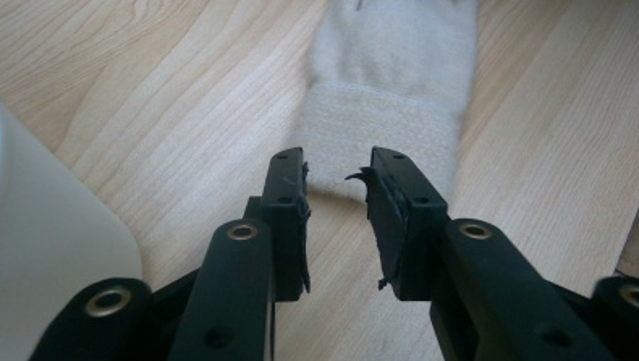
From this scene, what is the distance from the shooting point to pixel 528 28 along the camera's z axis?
0.224m

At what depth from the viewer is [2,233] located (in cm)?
6.2

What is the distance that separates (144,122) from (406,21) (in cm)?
14.2

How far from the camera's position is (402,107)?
0.541 ft

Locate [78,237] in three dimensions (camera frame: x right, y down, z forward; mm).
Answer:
(-66, 16, 95)

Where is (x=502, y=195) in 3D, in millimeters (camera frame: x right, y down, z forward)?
(90, 7, 174)

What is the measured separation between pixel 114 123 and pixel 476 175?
0.594ft

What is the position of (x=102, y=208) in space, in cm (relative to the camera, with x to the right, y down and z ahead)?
(-8.1, 1.0, 12.8)

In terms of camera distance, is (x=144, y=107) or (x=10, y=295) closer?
(x=10, y=295)

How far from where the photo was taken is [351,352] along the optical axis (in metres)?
0.138

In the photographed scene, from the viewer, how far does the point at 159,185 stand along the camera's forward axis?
0.159 metres

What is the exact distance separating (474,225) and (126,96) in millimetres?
173

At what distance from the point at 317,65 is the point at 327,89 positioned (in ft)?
0.075

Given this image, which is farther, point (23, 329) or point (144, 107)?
point (144, 107)

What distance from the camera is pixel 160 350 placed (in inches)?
2.41

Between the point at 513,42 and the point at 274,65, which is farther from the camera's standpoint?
the point at 513,42

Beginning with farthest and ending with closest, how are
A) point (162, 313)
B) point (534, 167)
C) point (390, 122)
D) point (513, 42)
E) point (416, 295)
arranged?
point (513, 42), point (534, 167), point (390, 122), point (416, 295), point (162, 313)

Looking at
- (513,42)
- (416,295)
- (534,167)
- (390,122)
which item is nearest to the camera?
(416,295)

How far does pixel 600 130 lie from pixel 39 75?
302 mm

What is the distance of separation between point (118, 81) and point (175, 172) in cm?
6.3

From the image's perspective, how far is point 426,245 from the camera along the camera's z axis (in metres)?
0.083

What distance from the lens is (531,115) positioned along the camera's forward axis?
19.6 centimetres

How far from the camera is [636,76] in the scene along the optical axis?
21.6cm
